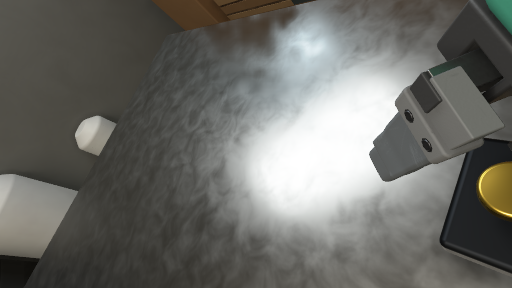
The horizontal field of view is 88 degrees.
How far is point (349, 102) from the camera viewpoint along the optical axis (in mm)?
506

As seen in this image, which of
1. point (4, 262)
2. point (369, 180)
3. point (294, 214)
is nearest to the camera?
point (369, 180)

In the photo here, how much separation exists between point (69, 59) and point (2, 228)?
129.9cm

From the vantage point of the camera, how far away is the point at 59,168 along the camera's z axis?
2217mm

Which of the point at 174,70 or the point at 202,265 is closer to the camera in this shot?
the point at 202,265

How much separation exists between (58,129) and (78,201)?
4.539 feet

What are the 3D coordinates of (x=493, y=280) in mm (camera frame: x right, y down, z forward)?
(264, 152, 295)

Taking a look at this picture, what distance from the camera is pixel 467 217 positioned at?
0.291m

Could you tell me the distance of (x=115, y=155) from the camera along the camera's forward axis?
109.6 cm

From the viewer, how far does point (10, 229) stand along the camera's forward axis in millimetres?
1728

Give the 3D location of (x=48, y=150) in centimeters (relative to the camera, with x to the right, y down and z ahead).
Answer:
(-167.7, 5.3, 214.4)

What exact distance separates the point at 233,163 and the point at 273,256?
240 mm

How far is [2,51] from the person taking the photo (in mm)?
1863

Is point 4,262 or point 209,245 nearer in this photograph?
point 209,245

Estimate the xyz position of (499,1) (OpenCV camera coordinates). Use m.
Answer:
(0.056, -0.033, 0.061)

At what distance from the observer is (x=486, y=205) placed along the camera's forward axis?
0.253 metres

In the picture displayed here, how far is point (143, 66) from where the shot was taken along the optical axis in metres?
2.525

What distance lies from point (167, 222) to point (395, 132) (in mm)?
691

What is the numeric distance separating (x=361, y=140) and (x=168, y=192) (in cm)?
54.0

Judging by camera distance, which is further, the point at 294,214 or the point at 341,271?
the point at 294,214

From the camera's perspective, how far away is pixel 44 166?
2.146 metres

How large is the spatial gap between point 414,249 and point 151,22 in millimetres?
2777

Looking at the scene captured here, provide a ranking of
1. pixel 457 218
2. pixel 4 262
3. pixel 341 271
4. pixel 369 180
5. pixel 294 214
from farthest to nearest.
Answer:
1. pixel 4 262
2. pixel 294 214
3. pixel 369 180
4. pixel 341 271
5. pixel 457 218
